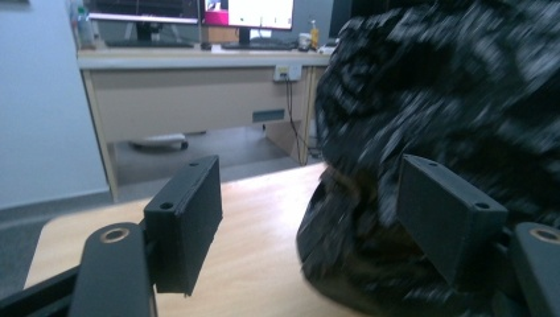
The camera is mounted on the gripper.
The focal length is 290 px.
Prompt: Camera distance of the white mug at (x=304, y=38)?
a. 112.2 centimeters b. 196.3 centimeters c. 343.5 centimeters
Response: b.

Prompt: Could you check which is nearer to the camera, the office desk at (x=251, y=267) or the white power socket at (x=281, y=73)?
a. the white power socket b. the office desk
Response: b.

